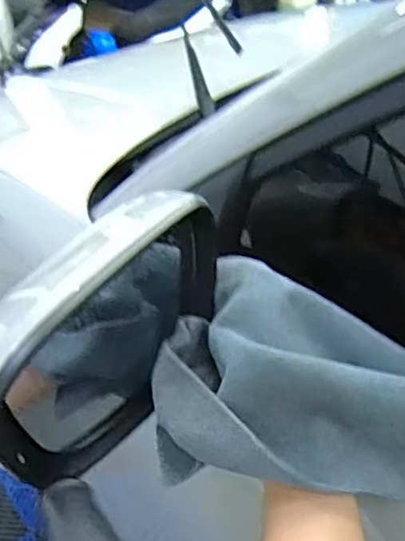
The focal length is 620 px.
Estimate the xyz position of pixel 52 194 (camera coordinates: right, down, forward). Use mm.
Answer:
(-456, -231, 1932)

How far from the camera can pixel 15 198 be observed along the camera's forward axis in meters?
1.575

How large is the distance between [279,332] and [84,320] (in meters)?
0.155

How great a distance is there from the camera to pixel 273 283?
1.548 feet

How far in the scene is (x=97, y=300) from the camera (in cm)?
50.1

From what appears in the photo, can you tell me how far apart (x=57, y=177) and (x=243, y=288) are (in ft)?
5.907

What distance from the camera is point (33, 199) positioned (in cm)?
159.9

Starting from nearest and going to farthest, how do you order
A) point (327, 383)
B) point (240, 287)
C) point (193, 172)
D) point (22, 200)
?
point (327, 383)
point (240, 287)
point (193, 172)
point (22, 200)

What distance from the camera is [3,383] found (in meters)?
0.381

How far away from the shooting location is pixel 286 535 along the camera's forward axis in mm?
394

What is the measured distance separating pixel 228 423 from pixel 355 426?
87mm

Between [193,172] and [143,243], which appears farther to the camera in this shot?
[193,172]

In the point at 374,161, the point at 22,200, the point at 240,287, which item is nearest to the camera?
the point at 240,287

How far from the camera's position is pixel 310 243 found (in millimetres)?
611

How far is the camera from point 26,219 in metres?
1.600

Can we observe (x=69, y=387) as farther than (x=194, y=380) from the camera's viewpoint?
Yes

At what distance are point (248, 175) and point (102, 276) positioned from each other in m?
0.210

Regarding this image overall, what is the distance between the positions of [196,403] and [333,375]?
9.7 cm

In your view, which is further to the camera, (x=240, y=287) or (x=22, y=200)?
(x=22, y=200)

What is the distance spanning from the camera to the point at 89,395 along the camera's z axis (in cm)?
51.4

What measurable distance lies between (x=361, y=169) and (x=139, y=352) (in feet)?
5.452

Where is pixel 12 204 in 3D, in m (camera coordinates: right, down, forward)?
(-0.468, -0.162, 1.573)

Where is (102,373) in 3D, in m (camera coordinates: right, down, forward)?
(-0.080, 0.083, 0.510)
